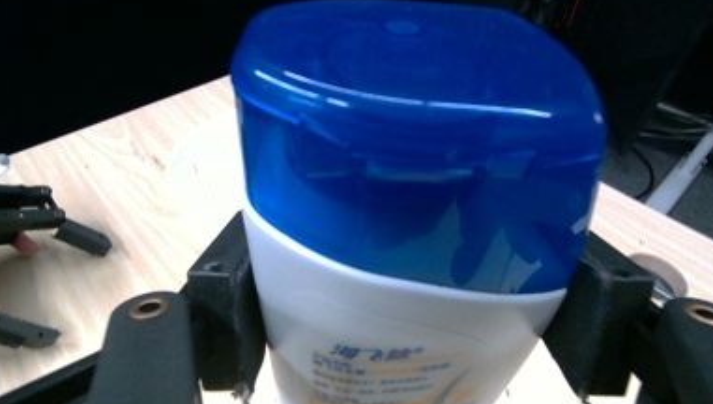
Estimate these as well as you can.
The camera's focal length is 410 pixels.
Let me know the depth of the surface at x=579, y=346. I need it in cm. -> 7.5 centimeters, roughly.
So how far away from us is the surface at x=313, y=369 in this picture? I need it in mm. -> I'd estimate 73 millimeters.
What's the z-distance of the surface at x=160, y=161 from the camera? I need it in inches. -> Close to 17.6 inches.
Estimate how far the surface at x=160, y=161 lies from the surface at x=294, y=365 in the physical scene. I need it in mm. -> Approximately 431 millimeters.
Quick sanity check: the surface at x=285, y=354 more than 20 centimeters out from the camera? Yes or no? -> No.
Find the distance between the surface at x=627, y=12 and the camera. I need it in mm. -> It's roughly 1308 millimeters from the lens.
